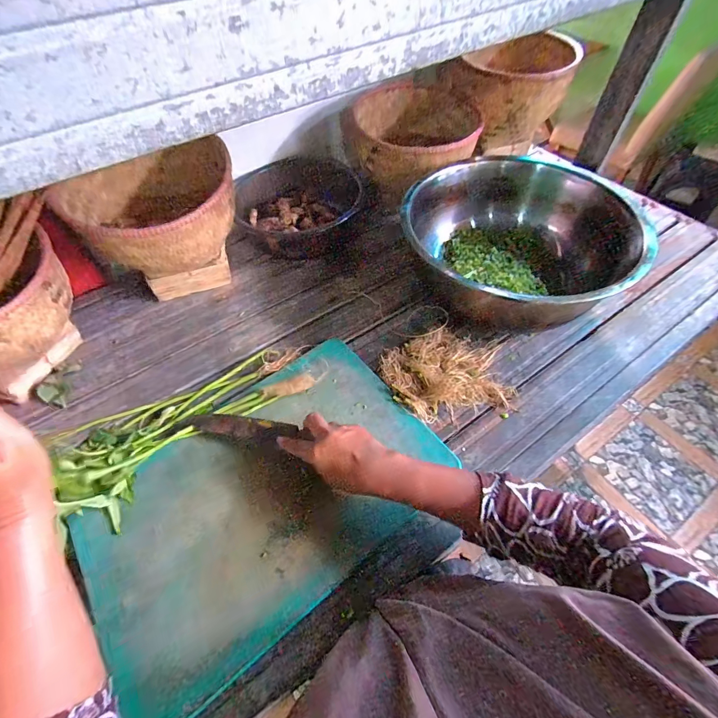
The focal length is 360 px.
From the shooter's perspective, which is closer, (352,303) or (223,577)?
(223,577)

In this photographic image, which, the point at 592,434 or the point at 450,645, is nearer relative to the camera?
the point at 450,645

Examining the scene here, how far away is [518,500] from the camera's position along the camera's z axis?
0.347 metres

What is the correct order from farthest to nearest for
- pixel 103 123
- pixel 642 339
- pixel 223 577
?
pixel 642 339, pixel 223 577, pixel 103 123

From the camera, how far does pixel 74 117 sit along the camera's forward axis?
0.584 feet

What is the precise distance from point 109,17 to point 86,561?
524 mm

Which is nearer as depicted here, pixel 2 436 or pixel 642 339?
pixel 2 436

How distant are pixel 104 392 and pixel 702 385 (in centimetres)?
240.1

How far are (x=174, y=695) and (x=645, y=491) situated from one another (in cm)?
169.3

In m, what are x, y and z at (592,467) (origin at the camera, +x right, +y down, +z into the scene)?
(0.942, 0.438, 1.438)

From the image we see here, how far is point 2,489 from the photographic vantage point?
25.4 cm

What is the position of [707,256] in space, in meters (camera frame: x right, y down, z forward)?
(0.701, -0.207, 0.717)

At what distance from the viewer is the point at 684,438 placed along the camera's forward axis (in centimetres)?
156.1

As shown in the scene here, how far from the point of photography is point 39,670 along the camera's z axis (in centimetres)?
25.2

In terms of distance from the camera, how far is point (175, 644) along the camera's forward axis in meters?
0.382

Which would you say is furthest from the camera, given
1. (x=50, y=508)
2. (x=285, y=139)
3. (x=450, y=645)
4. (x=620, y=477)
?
(x=620, y=477)

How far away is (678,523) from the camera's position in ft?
4.461

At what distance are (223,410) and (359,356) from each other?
22.5 cm

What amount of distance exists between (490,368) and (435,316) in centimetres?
12.4

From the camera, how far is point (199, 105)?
8.01 inches

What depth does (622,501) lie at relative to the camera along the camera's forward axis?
4.509 feet

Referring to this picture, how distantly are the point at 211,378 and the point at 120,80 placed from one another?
458 millimetres

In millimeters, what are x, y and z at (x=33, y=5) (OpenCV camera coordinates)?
(-137, -149, 151)
